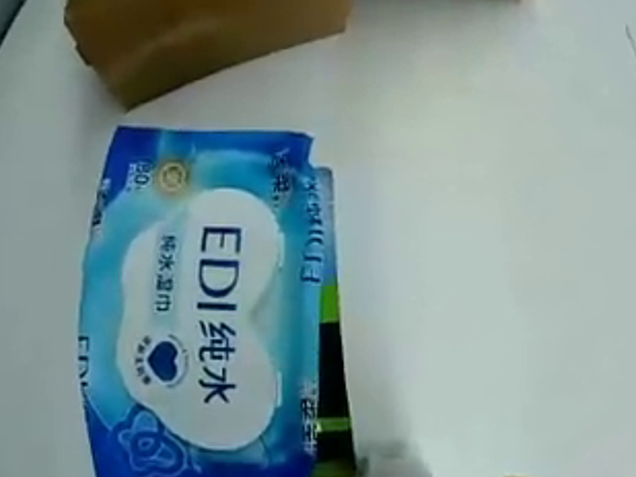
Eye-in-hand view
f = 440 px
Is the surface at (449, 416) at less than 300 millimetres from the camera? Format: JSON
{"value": true}
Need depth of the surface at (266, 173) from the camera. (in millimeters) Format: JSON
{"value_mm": 193}
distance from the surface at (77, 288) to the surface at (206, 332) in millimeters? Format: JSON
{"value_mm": 116}
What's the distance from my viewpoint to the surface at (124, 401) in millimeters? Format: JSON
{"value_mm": 167}
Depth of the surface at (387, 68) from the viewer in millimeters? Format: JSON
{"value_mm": 252}
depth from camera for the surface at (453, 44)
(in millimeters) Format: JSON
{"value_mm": 255}
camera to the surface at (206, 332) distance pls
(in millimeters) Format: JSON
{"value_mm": 174}
